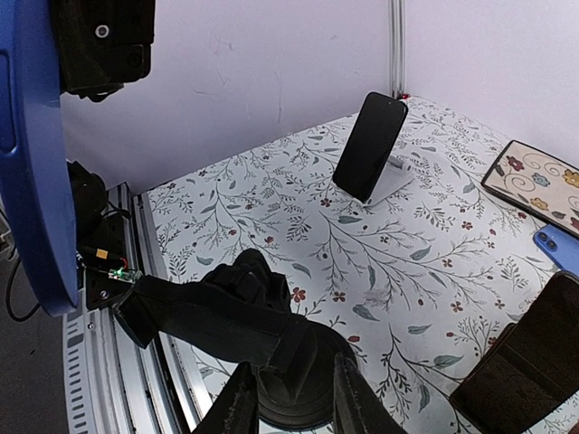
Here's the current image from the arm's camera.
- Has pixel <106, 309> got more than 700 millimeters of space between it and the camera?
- No
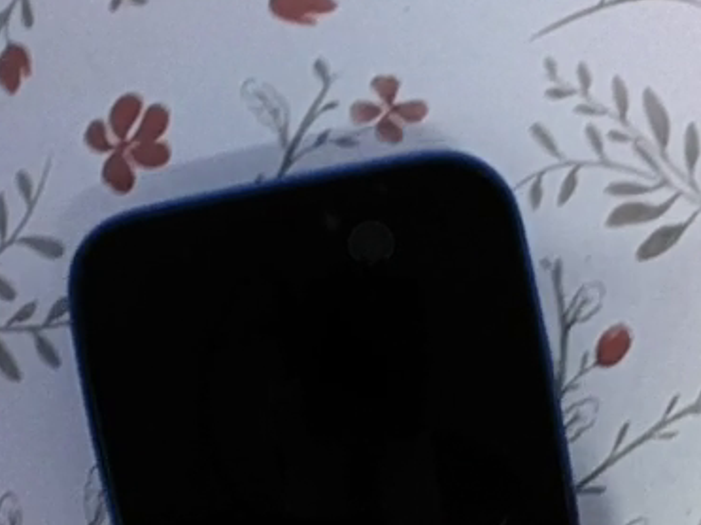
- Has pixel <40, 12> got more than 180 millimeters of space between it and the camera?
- No
